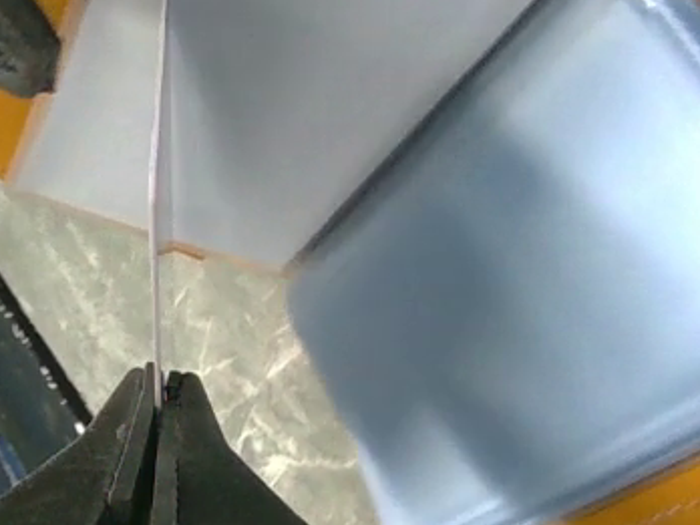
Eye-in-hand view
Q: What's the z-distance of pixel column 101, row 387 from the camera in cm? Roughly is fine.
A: 28 cm
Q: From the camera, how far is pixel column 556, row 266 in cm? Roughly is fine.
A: 14 cm
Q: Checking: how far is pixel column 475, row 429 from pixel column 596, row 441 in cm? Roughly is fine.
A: 2 cm
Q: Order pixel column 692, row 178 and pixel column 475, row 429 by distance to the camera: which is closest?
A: Pixel column 692, row 178
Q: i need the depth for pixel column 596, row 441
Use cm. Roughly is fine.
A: 13 cm
